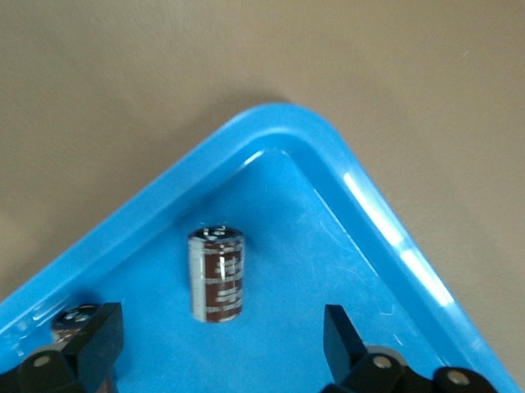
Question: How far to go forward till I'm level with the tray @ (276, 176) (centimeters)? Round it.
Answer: About 4 cm.

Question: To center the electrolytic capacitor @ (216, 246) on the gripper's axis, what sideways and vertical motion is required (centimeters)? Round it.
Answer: It's 1 cm to the left and 3 cm up in the gripper's frame.

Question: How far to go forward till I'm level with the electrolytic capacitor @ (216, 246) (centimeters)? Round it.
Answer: About 2 cm.

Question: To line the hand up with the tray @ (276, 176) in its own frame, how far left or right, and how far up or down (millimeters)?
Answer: Aligning the claw with the tray @ (276, 176) in the gripper's own frame takes 28 mm to the right and 69 mm up.

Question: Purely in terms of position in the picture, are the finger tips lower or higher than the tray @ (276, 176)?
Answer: In the picture, the finger tips appear lower than the tray @ (276, 176).

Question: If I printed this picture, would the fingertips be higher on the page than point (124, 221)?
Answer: No.

